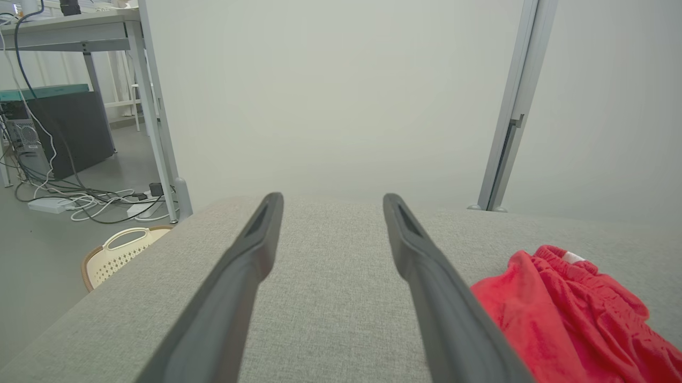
Measured from the camera, the garment near x=561, y=298 is twenty-three centimetres away.
The range offset of point x=158, y=124 beyond point x=567, y=214 is sixteen centimetres.
Seen from the camera, point x=441, y=204 lies at a depth of seventy-eight centimetres.
When point x=336, y=176 and point x=561, y=252 are compared by distance to the camera, the closer is point x=561, y=252.
Point x=590, y=178 sits sixty-eight centimetres from the camera.
Measured point to point, the garment near x=561, y=298 and point x=154, y=80 are one hundred five centimetres apart.
Relative to the camera, point x=154, y=80 sits at a depth of seventy-nine centimetres.
The distance separating point x=158, y=124 and point x=561, y=252 is roughly one hundred eleven centimetres.
